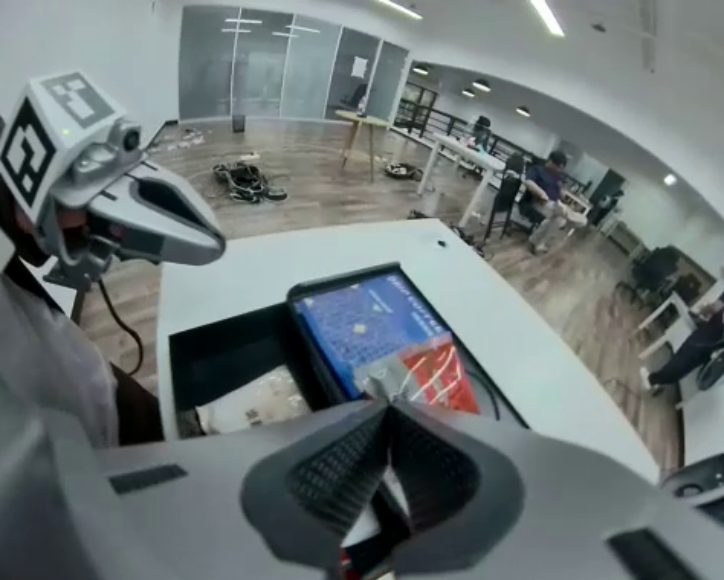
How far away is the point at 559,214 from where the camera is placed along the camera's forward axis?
5.916 feet

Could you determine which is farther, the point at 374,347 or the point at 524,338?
the point at 524,338

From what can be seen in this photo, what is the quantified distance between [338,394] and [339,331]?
52mm

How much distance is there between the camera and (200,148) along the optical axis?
2549 millimetres

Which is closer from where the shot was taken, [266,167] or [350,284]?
[350,284]

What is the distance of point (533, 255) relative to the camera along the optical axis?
227.4cm

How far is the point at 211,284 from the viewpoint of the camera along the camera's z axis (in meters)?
0.298

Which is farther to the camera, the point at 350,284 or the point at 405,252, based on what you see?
the point at 405,252

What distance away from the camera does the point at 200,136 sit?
290.3cm

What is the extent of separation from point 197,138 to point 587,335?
5.557 metres

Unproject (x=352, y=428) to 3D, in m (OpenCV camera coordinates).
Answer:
(-0.005, 0.053, 0.082)

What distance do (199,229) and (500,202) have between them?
2475mm

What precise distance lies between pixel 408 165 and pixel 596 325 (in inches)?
118.79

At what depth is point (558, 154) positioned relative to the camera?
1840 millimetres

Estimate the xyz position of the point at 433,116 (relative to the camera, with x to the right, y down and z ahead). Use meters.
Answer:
(1.484, -3.899, 4.259)

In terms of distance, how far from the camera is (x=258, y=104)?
363.1 cm

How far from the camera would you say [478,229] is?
2327mm

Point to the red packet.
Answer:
[428, 371]
